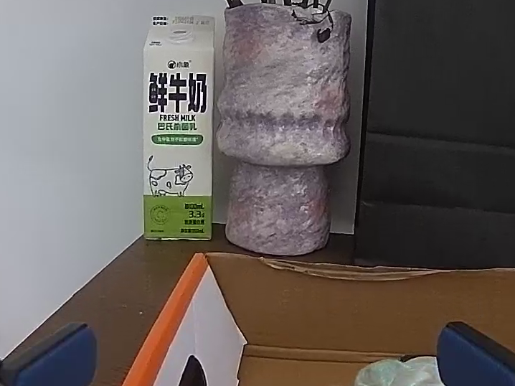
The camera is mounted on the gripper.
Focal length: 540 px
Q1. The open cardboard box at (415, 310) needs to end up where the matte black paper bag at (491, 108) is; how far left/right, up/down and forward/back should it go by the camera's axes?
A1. 0.113 meters to the right, 0.153 meters up and 0.134 meters forward.

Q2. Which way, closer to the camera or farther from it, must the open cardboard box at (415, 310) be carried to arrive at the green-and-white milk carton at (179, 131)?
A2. Farther.

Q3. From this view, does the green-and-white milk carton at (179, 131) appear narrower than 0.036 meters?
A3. Nope.

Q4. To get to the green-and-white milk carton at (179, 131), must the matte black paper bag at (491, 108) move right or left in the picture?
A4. Left.

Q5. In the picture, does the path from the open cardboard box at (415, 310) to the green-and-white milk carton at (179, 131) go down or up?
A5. Up.

